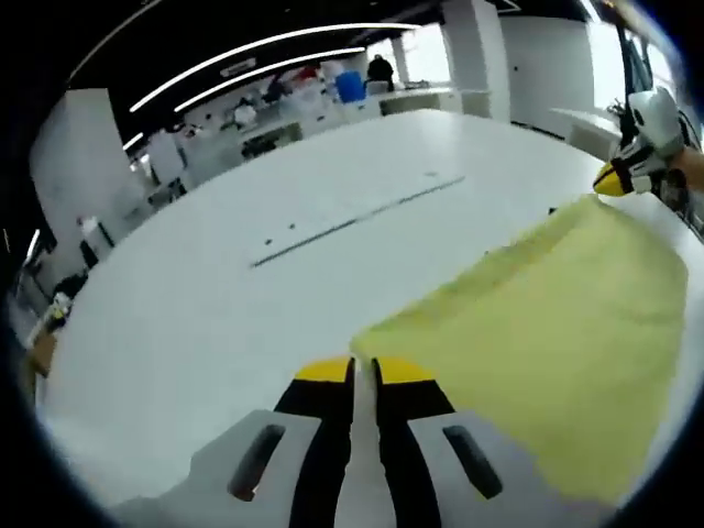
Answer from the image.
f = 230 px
From where this photo was taken, how far away is the yellow garment at (x=550, y=330) in millimeters? A rough figure will do. Digits only. 109
Tell me the distance from the viewpoint to the white table at (x=220, y=297). [millimeters] A rough figure will do. Digits only. 200
point (x=300, y=229) or point (x=459, y=97) nearer to camera point (x=300, y=229)
Give me the range from the camera to point (x=470, y=296). [millimeters] A rough figure will do. Digits only. 146
Could you estimate how far point (x=413, y=64) is from the camera in millimeters? A rough figure will do. Digits only. 3976
is point (x=317, y=124) nearer to camera compared to point (x=550, y=360)
Write 1 for yes and 0 for no. 0
What's the depth to point (x=204, y=342) in millimeters? A rough figure will do. Digits only. 160
